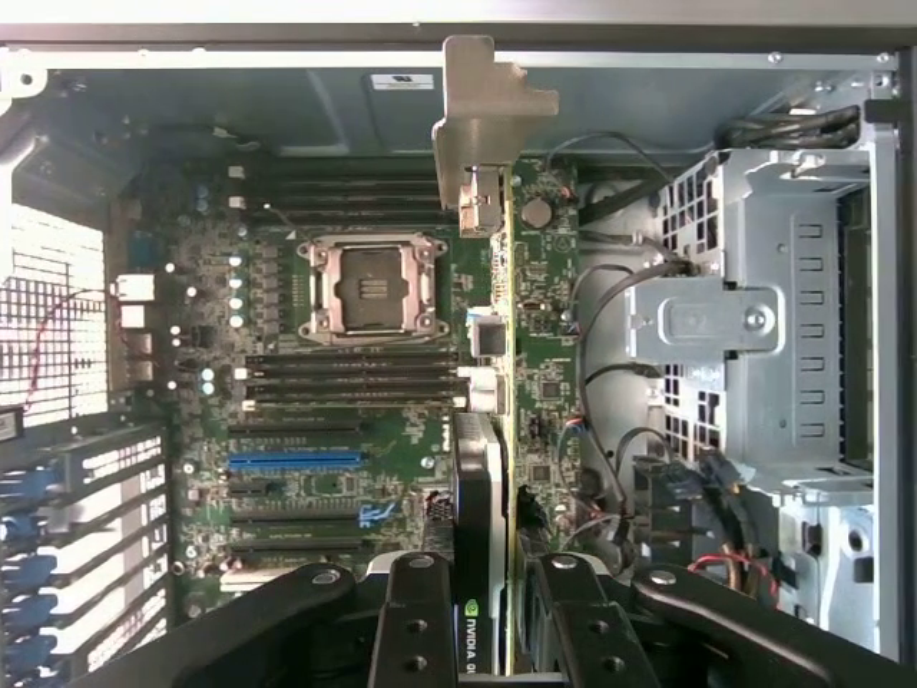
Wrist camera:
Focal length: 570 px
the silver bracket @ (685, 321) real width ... 0.048 meters.
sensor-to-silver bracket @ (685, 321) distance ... 0.316 meters.
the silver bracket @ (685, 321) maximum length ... 0.088 meters.
